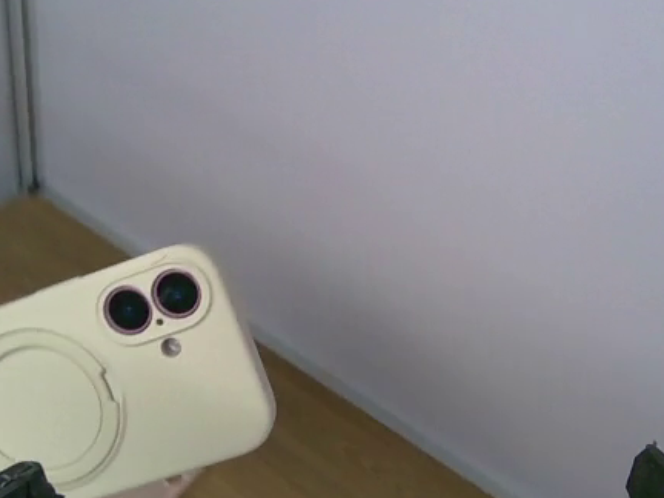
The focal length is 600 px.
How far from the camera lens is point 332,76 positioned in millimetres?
583

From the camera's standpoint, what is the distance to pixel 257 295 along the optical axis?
0.753m

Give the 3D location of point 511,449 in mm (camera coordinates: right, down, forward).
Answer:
(191, 214, 625)

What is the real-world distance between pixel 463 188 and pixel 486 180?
0.91 inches

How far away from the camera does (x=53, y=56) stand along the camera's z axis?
80.6cm

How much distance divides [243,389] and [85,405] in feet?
0.179

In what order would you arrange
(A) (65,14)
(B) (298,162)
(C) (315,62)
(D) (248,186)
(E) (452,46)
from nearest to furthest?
(E) (452,46)
(C) (315,62)
(B) (298,162)
(D) (248,186)
(A) (65,14)

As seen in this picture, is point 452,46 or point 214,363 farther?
point 452,46

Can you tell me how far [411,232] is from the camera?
598 millimetres

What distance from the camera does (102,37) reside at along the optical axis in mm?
740

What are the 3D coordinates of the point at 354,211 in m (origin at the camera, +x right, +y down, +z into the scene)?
(0.023, -0.038, 0.626)

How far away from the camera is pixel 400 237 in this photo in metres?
0.607

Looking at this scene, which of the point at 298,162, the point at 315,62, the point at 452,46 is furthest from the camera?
the point at 298,162

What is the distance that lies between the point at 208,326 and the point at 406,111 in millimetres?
404

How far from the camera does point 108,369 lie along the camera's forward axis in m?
0.199

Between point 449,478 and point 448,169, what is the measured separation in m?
0.332

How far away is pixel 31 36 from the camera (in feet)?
2.668

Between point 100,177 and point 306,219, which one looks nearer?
point 306,219

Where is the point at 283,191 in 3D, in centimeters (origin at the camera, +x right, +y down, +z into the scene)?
(-5.3, -6.3, 66.8)

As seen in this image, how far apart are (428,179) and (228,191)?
0.258 meters

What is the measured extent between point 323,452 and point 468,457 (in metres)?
0.166

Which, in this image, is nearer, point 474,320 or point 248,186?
point 474,320

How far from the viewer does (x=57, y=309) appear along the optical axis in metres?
0.200
